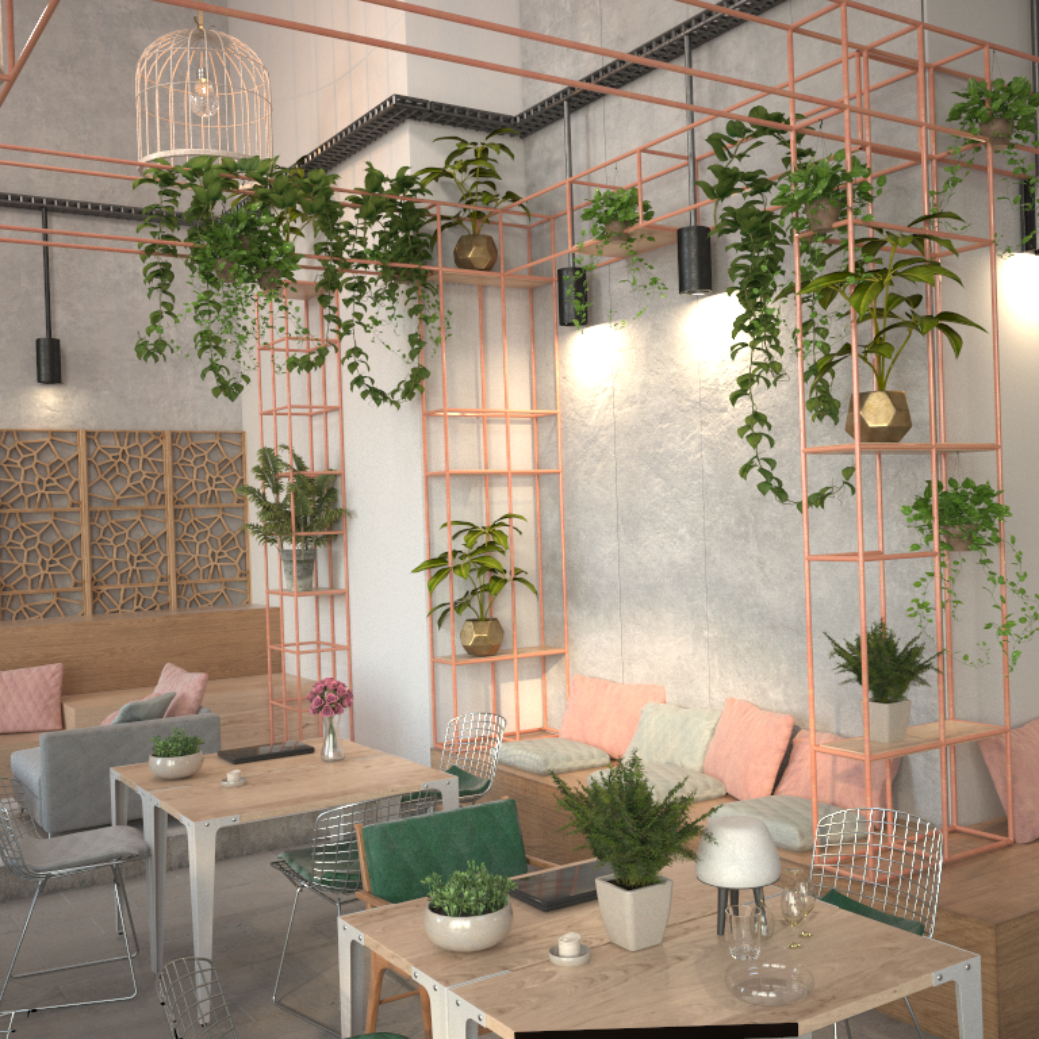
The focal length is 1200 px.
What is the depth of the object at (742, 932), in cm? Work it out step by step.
Endpoints: (744, 903), (744, 960)
Real size: about 15.1 cm
Apparent size = 960 - 903 = 57 px
Distance from the camera = focal length * real size / apparent size = 1200 * 15.1 / 57 = 317.9 cm
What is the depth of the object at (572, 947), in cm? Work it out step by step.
Endpoints: (548, 951), (590, 951)
Real size: about 11.1 cm
Apparent size = 590 - 548 = 42 px
Distance from the camera = focal length * real size / apparent size = 1200 * 11.1 / 42 = 317.1 cm
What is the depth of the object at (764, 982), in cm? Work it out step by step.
Endpoints: (725, 982), (813, 982)
Real size: about 21.6 cm
Apparent size = 813 - 725 = 88 px
Distance from the camera = focal length * real size / apparent size = 1200 * 21.6 / 88 = 294.5 cm
